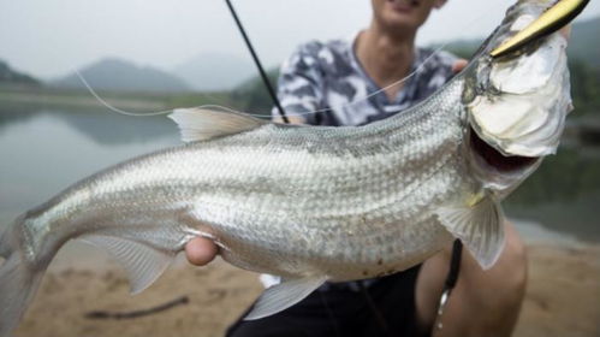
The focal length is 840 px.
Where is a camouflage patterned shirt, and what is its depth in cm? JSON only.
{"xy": [343, 88], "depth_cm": 204.5}
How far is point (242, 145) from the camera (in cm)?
155.9
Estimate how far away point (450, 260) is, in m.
1.76
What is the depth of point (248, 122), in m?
1.57
